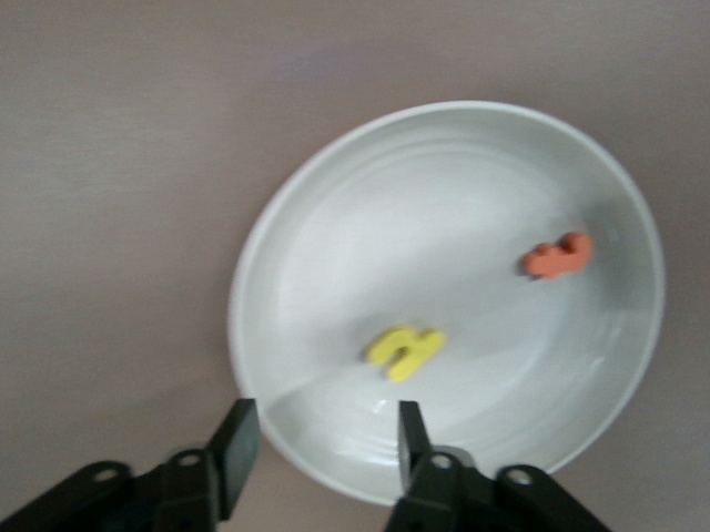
<question>wrist cam: the beige plate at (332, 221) above or below the jaws' center line, how far
a. down by 3.0 inches
b. up by 3.0 inches</question>
<answer>b</answer>
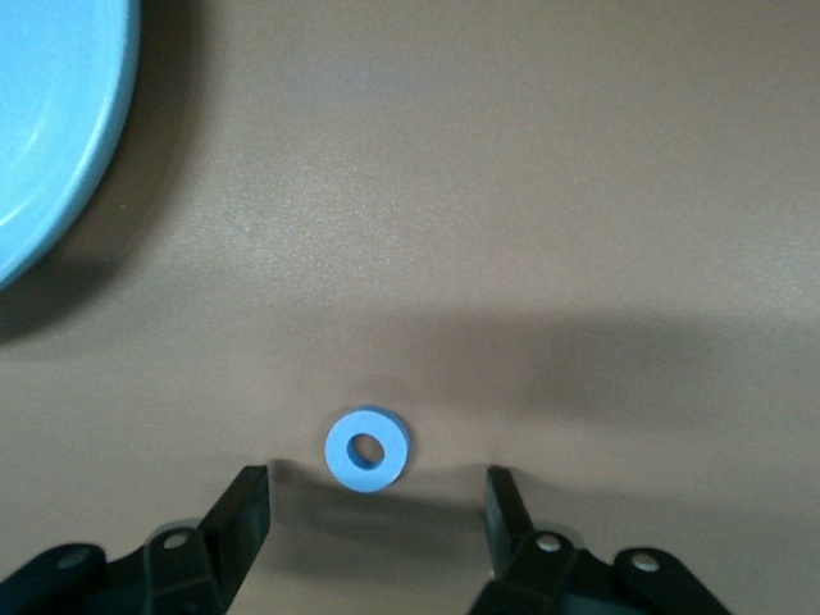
<question>wrist cam: the blue plate at (50, 115) above or below the jaws' center line, how far
a. up by 4.7 inches
b. down by 4.7 inches</question>
<answer>a</answer>
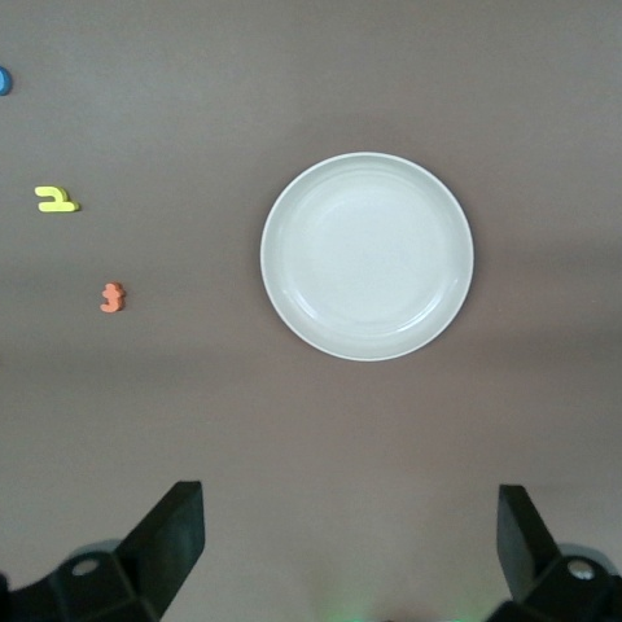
<question>wrist cam: the beige plate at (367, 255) above or below the jaws' center line, how far
a. down by 3.0 inches
b. up by 3.0 inches</question>
<answer>b</answer>
